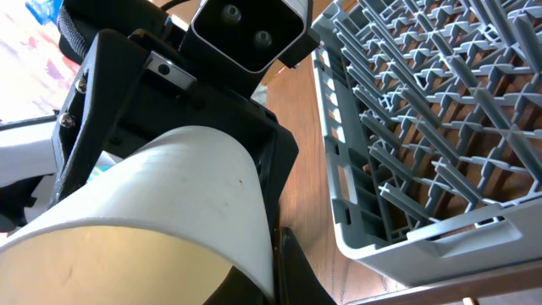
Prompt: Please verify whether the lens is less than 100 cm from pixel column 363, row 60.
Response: Yes

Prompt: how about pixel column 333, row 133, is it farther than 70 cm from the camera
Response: No

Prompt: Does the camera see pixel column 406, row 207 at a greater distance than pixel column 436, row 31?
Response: No

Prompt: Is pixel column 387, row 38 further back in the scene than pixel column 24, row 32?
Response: No

